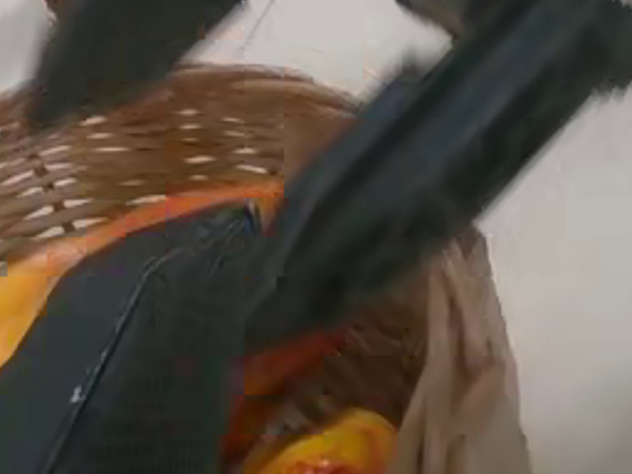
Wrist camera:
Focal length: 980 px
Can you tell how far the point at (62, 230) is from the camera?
33.0cm
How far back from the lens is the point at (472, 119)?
12.4cm
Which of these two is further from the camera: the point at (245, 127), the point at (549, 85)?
The point at (245, 127)
